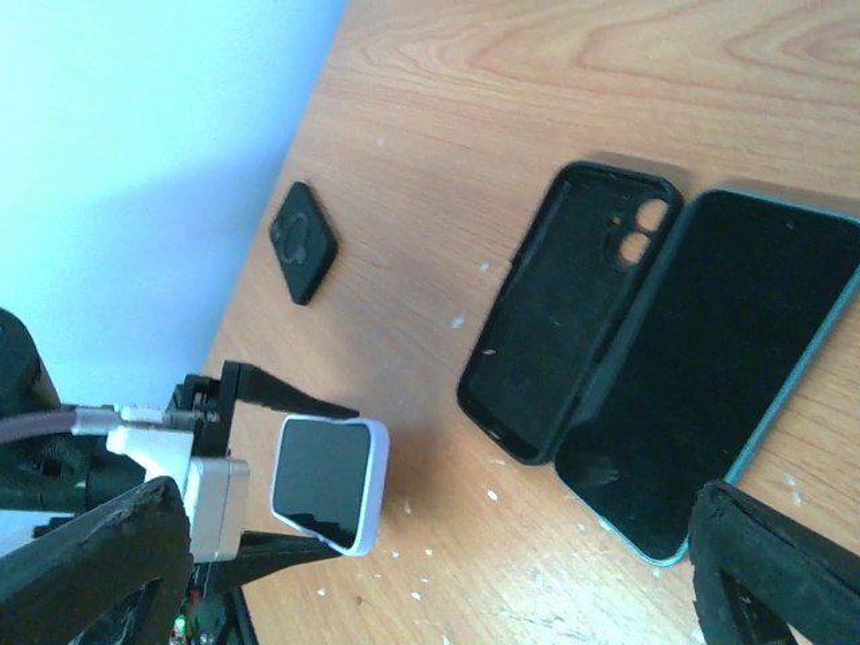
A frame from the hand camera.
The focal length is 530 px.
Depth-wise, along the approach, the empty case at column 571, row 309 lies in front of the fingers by 16.9 centimeters.
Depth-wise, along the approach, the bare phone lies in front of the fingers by 10.3 centimeters.
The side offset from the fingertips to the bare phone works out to 10.8 centimeters right.
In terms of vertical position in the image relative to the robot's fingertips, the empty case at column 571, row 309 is further up.
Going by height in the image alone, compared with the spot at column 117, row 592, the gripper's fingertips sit higher.
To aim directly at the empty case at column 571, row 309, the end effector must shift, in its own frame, down.
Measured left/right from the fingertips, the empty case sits 6.8 centimeters right.
